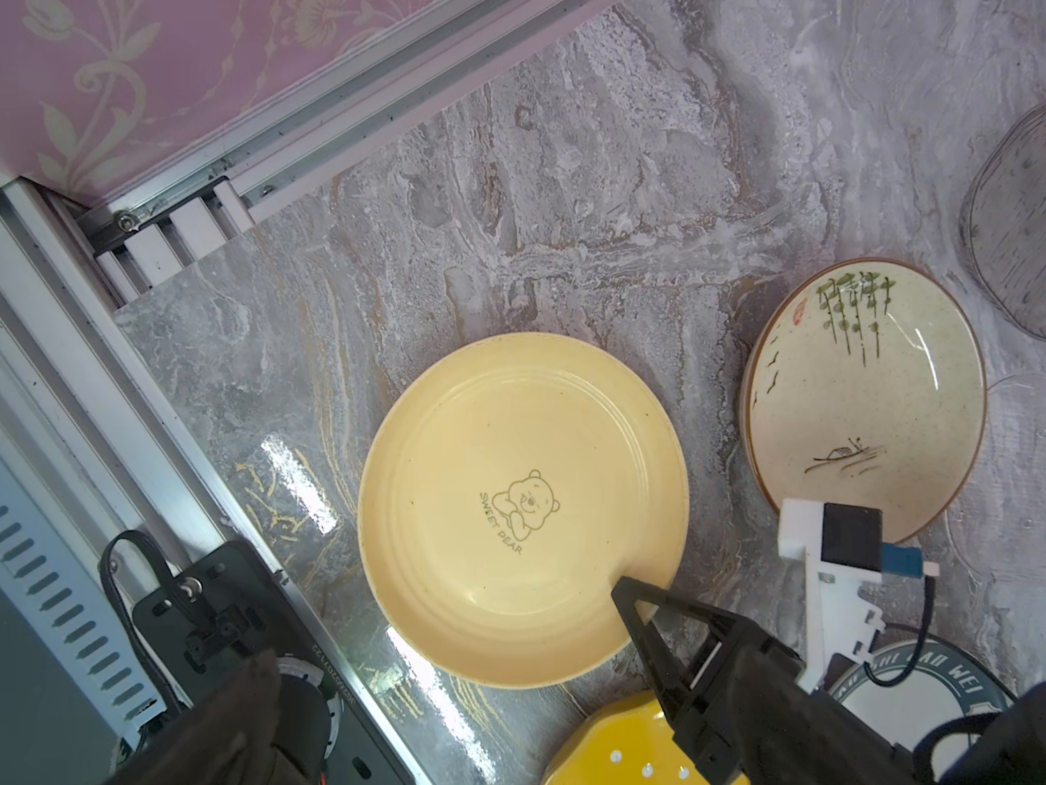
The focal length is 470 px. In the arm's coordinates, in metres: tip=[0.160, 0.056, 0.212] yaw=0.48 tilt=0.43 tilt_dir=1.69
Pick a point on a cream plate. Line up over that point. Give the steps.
Cream plate: at (525, 495)
Spot straight below the gripper: (447, 475)
Error right in the picture ≈ 0.050 m
Error up in the picture ≈ -0.014 m
Picture right, in the arm's axes = (cos(yaw), sin(yaw)) = (cos(0.48), sin(0.48)) = (0.887, 0.462)
Picture up, in the arm's axes = (-sin(yaw), cos(yaw)) = (-0.462, 0.887)
Move = error right × picture right + error up × picture up = 0.050 × (0.887, 0.462) + (-0.014) × (-0.462, 0.887) = (0.051, 0.011) m
Target = tip + move = (0.160, 0.056) + (0.051, 0.011) = (0.211, 0.067) m
Distance to move = √(0.051² + 0.011²) = 0.052 m
Already lined up (within 0.02 m)? 0.052 ≥ 0.02, so no
